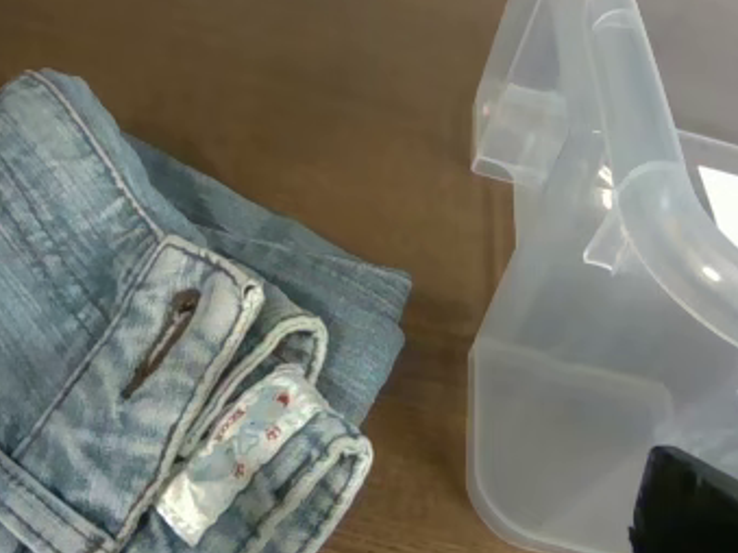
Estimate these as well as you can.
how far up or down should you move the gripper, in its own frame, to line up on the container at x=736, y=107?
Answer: down 2.8 cm
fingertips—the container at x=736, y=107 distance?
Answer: approximately 37.3 cm
